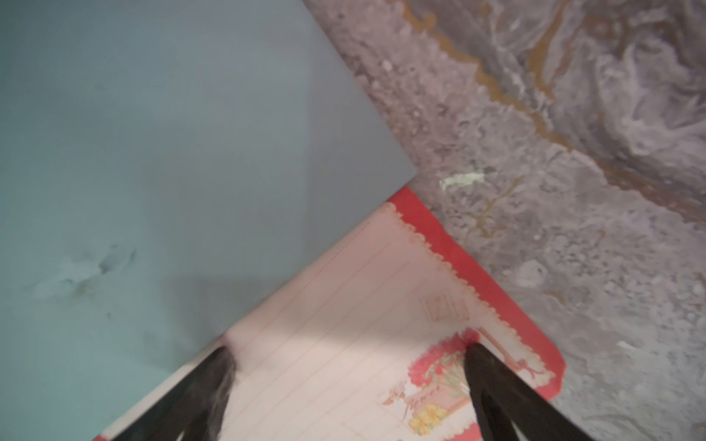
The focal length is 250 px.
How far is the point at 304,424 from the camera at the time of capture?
0.108 meters

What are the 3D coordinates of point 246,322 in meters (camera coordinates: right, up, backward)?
(-0.038, -0.036, -0.091)

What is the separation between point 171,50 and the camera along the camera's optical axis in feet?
0.210

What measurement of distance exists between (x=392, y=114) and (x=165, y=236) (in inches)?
3.14

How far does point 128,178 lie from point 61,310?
0.058 meters

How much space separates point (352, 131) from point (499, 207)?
0.166ft

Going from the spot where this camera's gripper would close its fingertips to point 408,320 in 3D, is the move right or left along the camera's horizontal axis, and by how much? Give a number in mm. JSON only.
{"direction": "right", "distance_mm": 21}

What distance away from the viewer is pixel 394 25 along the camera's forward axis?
2.46 inches

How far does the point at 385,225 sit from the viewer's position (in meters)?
0.079

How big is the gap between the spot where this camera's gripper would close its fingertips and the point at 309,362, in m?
0.016

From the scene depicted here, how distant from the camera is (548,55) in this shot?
0.065 metres

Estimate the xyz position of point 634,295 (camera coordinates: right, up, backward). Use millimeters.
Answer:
(102, -26, -88)

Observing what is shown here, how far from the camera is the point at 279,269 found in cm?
8.4

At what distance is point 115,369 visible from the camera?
0.098 meters

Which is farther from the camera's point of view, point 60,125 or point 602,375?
point 602,375

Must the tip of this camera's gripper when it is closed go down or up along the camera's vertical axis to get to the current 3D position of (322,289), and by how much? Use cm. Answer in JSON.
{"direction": "up", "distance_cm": 2.7}

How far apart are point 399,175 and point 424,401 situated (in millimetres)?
90

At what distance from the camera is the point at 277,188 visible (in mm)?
76

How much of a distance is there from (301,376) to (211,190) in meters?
0.075

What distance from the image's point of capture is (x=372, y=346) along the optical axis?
0.309 ft

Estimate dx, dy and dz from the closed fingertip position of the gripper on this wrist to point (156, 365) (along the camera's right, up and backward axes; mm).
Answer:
(-77, -4, -2)

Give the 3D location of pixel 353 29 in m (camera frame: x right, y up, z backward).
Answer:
(0.001, 0.044, -0.063)

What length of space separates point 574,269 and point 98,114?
15.4 centimetres

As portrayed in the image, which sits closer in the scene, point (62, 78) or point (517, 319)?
point (62, 78)
